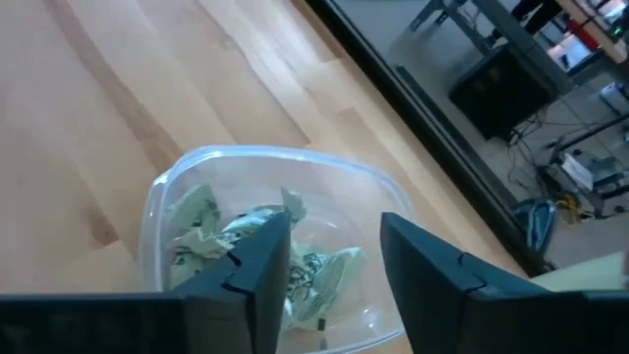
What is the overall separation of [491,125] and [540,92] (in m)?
0.350

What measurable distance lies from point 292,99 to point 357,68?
0.109 meters

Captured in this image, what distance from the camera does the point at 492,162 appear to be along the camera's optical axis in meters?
2.199

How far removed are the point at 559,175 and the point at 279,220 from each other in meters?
3.005

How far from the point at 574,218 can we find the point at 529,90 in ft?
3.499

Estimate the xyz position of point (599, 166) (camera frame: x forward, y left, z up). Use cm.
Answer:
(256.3, -232.3, 6.5)

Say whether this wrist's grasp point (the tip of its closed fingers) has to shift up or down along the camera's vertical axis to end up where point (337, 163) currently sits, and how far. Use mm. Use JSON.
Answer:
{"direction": "up", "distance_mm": 25}

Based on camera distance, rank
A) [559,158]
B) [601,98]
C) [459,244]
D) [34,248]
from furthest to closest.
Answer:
[601,98], [559,158], [459,244], [34,248]

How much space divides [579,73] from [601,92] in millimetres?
1585

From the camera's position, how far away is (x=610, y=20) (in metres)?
2.178

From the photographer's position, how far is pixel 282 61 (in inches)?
11.08

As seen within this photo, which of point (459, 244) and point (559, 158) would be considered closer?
point (459, 244)

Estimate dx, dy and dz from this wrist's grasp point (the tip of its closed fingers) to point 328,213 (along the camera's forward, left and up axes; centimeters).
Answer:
(11.4, -0.1, -0.9)

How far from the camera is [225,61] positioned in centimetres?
24.8

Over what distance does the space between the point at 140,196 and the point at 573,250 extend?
274.9 centimetres

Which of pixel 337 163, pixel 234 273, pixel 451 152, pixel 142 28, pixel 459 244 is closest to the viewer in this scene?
pixel 234 273

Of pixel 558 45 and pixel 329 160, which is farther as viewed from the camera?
pixel 558 45

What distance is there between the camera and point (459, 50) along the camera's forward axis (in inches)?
115.66

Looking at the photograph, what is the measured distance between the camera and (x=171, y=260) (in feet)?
0.481

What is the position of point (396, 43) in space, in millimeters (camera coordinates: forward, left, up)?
(2398, -634, 985)

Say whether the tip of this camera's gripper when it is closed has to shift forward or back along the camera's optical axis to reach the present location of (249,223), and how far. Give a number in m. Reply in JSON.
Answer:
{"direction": "forward", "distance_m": 0.049}

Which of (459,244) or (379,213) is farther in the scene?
(459,244)

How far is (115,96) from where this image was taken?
0.619 ft

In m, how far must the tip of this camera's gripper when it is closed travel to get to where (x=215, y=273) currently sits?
0.054

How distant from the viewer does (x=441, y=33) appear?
9.640 ft

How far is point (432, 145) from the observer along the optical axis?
320 millimetres

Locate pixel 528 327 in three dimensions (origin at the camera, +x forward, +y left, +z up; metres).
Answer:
(0.046, -0.032, -0.022)
